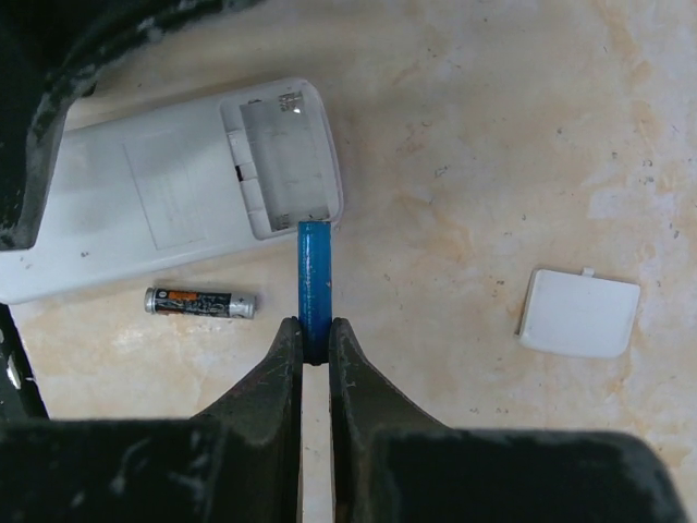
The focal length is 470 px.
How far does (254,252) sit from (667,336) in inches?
7.41

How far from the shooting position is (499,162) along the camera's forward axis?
0.616 feet

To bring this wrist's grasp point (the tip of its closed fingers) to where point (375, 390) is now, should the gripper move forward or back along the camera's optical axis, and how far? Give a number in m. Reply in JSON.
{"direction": "back", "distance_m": 0.058}

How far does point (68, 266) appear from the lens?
6.35 inches

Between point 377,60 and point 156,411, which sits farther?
point 156,411

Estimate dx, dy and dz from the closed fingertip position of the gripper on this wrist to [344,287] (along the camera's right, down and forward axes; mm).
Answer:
(7, -11, 45)

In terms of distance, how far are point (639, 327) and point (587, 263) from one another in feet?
0.14

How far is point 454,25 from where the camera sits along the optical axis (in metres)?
0.17

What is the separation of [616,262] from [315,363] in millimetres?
156

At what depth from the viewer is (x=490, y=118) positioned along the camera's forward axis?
183 mm

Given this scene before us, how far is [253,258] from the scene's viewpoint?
0.611 ft

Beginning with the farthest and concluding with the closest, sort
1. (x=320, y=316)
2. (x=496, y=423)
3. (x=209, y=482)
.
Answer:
(x=496, y=423), (x=320, y=316), (x=209, y=482)

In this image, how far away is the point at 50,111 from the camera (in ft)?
0.25

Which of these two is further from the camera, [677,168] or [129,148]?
[677,168]

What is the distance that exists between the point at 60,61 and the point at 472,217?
6.12 inches

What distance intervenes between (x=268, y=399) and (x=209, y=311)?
10.3 centimetres

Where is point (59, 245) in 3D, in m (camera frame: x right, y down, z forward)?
(-0.100, -0.005, 0.159)

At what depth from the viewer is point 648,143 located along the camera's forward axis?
19.3cm

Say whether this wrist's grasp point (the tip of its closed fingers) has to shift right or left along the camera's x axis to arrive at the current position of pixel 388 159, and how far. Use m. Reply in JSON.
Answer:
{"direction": "right", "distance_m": 0.024}

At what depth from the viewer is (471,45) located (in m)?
0.18

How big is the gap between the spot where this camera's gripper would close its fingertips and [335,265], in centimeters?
4.7

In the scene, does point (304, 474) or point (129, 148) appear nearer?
point (304, 474)

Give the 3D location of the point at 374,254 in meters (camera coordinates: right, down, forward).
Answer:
(0.010, -0.003, 0.191)

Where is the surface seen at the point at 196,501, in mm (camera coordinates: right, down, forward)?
(-10, 16, 30)

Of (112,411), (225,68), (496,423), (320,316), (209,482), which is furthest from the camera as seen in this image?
(496,423)

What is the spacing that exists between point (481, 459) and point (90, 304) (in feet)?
0.62

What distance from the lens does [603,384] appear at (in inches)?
8.61
